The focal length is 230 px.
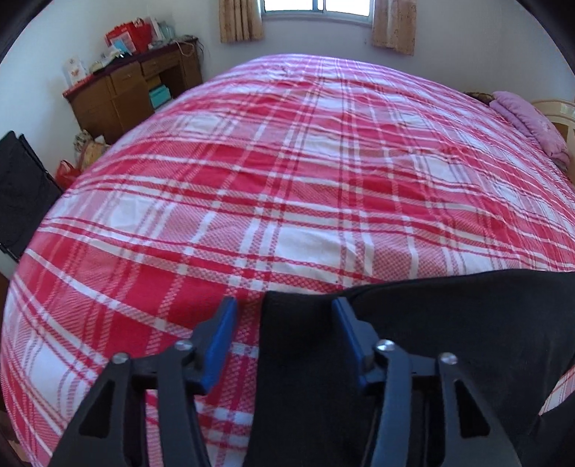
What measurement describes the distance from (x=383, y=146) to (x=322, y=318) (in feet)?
0.81

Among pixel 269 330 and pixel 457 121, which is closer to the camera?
pixel 269 330

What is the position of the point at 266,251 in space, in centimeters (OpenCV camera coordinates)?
(-1.4, 1.2, 15.3)

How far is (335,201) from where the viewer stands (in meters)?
0.19

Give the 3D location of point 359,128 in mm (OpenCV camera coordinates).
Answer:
(107, -156, 295)

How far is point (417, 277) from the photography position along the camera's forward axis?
0.477 feet

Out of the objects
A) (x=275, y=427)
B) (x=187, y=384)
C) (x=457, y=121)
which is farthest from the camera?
(x=457, y=121)

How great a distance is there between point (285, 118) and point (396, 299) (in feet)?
0.92

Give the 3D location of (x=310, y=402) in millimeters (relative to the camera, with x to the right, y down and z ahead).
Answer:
(12, 86, 91)

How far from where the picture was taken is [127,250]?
14.2 centimetres

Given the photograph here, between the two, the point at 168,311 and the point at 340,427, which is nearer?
the point at 340,427

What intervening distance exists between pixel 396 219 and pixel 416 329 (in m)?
0.10

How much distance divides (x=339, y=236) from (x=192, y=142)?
7.95 inches

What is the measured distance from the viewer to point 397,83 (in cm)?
56.4

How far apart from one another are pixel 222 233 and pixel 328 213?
3.33 inches

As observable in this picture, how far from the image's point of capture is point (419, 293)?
0.420ft

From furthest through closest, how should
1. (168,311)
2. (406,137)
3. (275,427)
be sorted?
(406,137) → (168,311) → (275,427)

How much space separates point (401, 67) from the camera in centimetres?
138.5

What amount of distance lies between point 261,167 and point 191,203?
8.0 centimetres

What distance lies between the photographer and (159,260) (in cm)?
14.0

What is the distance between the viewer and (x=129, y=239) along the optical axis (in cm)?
15.0

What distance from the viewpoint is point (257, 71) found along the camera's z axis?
56.8 cm

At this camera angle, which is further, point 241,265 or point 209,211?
point 209,211
